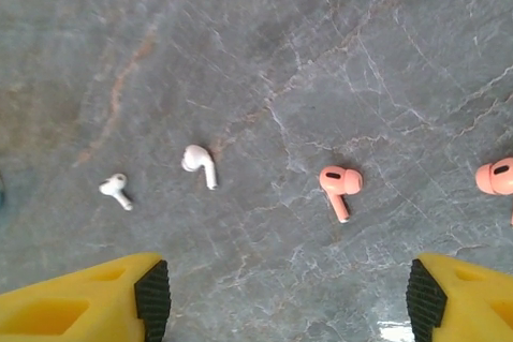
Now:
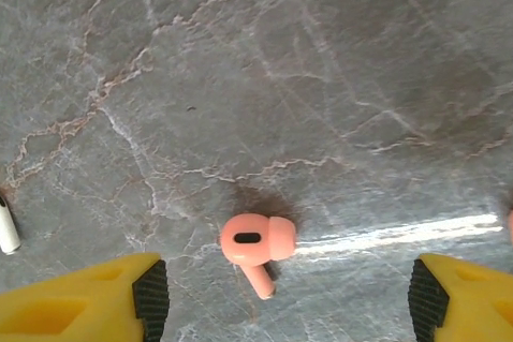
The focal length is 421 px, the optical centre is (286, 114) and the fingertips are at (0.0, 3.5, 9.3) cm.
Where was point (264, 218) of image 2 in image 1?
[344, 169]
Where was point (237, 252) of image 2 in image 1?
[327, 183]
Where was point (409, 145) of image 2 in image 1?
[423, 129]
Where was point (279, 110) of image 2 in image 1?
[356, 109]
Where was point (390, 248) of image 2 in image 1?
[414, 194]
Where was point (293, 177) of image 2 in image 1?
[362, 147]
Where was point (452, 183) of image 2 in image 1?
[447, 153]
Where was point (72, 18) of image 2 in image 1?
[262, 62]
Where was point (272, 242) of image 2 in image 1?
[346, 181]
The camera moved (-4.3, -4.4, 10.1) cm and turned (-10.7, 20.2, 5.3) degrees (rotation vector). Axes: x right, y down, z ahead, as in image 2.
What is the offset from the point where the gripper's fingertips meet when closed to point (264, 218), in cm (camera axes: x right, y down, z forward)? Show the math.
Match in image 1: (344, 169)
Lens distortion: small
Corrected for the turn = (344, 169) rotated by (10.7, -20.2, -5.3) degrees = (195, 91)
Shift in y = 91 - 218 = -127 px
Pixels from centre = 91 - 114 = -23 px
Depth = (focal length × move down - pixels from centre × move ahead) / shift = (421 × (-4.4) - (-23) × 10.1) / (-127) = (-1852.4 - (-232.3)) / (-127) = -1620.1 / (-127) = 12.8 cm
Right of the camera = (x - centre x) × depth / focal length = (264 - 286) × 12.8 / 421 = -0.7 cm
Down from the camera = (y - centre y) × depth / focal length = (218 - 114) × 12.8 / 421 = 3.2 cm
From the fingertips = (right, down, depth) - fingertips = (-0.7, 3.2, 12.8) - (0.0, 3.5, 9.3) = (-0.7, -0.3, 3.5) cm
Would the fingertips close on that exact spot? no
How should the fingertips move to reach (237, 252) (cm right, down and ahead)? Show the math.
Match in image 1: (327, 183)
Lens distortion: small
Corrected for the turn = (327, 183) rotated by (10.7, -20.2, -5.3) degrees = (179, 107)
Shift in y = 107 - 252 = -145 px
Pixels from centre = 107 - 114 = -7 px
Depth = (focal length × move down - pixels from centre × move ahead) / shift = (421 × (-4.4) - (-7) × 10.1) / (-145) = (-1852.4 - (-70.7)) / (-145) = -1781.7 / (-145) = 12.3 cm
Right of the camera = (x - centre x) × depth / focal length = (237 - 286) × 12.3 / 421 = -1.4 cm
Down from the camera = (y - centre y) × depth / focal length = (252 - 114) × 12.3 / 421 = 4.0 cm
From the fingertips = (right, down, depth) - fingertips = (-1.4, 4.0, 12.3) - (0.0, 3.5, 9.3) = (-1.4, 0.5, 3.0) cm
Would the fingertips close on that exact spot? no
